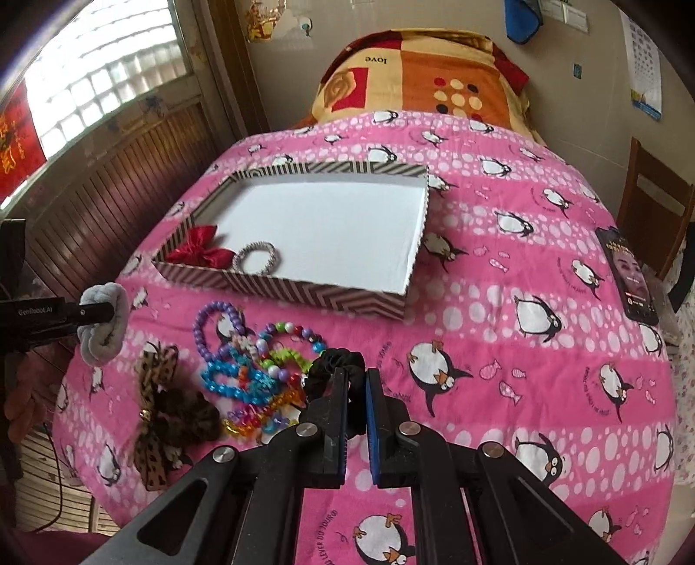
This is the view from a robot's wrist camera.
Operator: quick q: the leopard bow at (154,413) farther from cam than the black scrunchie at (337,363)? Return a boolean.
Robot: True
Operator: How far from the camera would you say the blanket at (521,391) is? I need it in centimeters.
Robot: Somewhere near 17.3cm.
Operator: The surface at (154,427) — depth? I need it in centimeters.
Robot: Roughly 17.3cm.
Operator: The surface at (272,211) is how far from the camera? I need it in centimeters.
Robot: Its depth is about 35.3cm.
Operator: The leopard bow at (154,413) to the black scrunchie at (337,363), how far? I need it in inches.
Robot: Around 7.6in, point to point.
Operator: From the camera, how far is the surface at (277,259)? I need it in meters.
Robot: About 0.292m.
